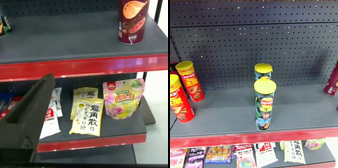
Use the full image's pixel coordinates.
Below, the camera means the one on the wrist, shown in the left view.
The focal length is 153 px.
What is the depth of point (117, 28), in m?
0.47
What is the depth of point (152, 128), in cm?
132.0
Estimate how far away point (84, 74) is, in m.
0.36
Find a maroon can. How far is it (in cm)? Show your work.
Location: (133, 21)
Endpoints: (119, 21), (144, 22)
Apparent span = √((144 - 119)² + (22 - 21)²) = 25 px
True span ≈ 6.0 cm
Distance = focal length · true span / apparent span = 153 · 6.0 / 25 = 36.7 cm
